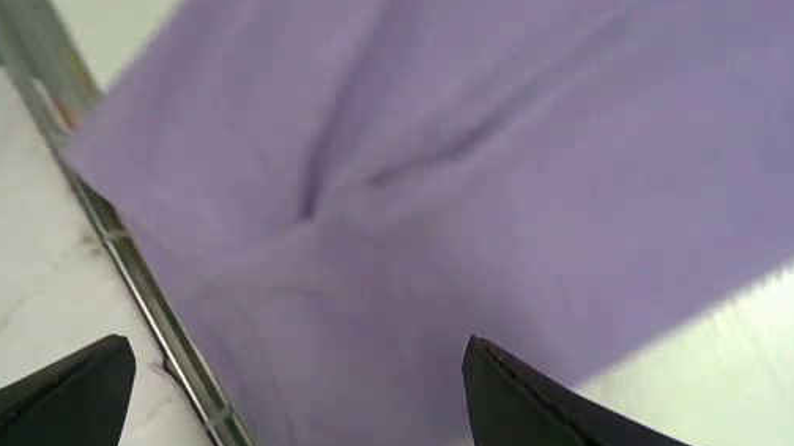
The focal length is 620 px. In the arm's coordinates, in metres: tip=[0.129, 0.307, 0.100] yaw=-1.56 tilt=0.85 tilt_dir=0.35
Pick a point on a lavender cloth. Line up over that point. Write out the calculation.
Lavender cloth: at (523, 123)
Spot straight below the gripper: (393, 304)
Error right in the picture ≈ 0.045 m
Error up in the picture ≈ 0.066 m
Picture right, in the arm's axes = (cos(yaw), sin(yaw)) = (cos(-1.56), sin(-1.56)) = (0.011, -1.000)
Picture up, in the arm's axes = (-sin(yaw), cos(yaw)) = (1.000, 0.011)
Move = error right × picture right + error up × picture up = 0.045 × (0.011, -1.000) + 0.066 × (1.000, 0.011) = (0.066, -0.044) m
Goal = tip + move = (0.129, 0.307) + (0.066, -0.044) = (0.195, 0.263) m
Length of the move = √(0.066² + (-0.044)²) = 0.079 m
Lined up to begin with (within 0.02 m)? 0.079 ≥ 0.02, so no
